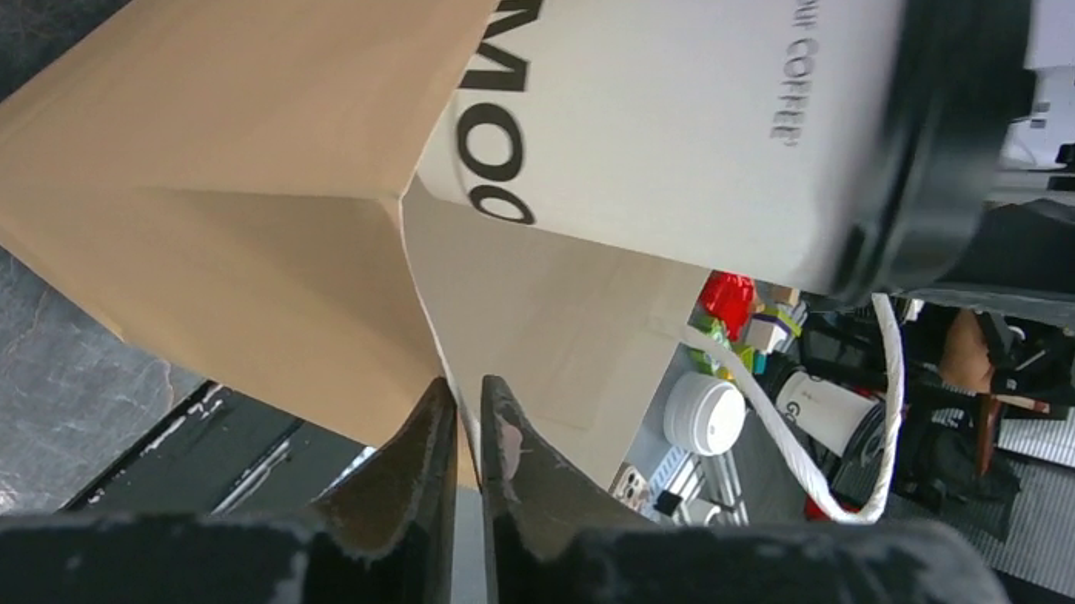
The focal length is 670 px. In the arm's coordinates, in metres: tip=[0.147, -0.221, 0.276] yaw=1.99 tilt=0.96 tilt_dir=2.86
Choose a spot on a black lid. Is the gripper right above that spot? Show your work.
Black lid: at (957, 99)
Spot straight below the gripper: (117, 259)
Offset right in the picture ≈ 0.044 m
Offset up in the picture ≈ 0.058 m
Picture right, in the arm's axes = (cos(yaw), sin(yaw)) = (cos(1.99), sin(1.99)) = (-0.407, 0.913)
Picture up, in the arm's axes = (-sin(yaw), cos(yaw)) = (-0.913, -0.407)
Move = offset right * picture right + offset up * picture up = 0.044 * (-0.407, 0.913) + 0.058 * (-0.913, -0.407) = (-0.071, 0.017) m
Goal = tip + move = (0.147, -0.221) + (-0.071, 0.017) = (0.076, -0.204) m
Length of the move = sqrt((-0.071)^2 + 0.017^2) = 0.073 m
Lined up (within 0.02 m)? 0.073 >= 0.02, so no
